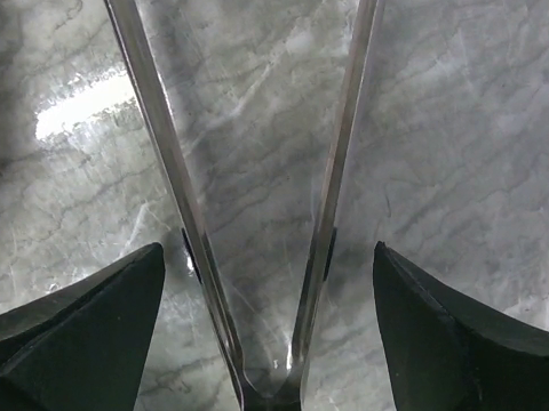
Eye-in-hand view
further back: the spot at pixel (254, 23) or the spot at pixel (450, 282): spot at pixel (450, 282)
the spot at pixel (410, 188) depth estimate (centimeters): 15.0
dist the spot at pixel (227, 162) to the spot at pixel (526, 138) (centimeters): 9.9
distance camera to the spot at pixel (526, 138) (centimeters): 14.5
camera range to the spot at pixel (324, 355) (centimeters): 16.8
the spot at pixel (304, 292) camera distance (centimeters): 16.1
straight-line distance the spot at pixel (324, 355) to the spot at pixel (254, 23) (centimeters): 11.9
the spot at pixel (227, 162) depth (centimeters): 14.7
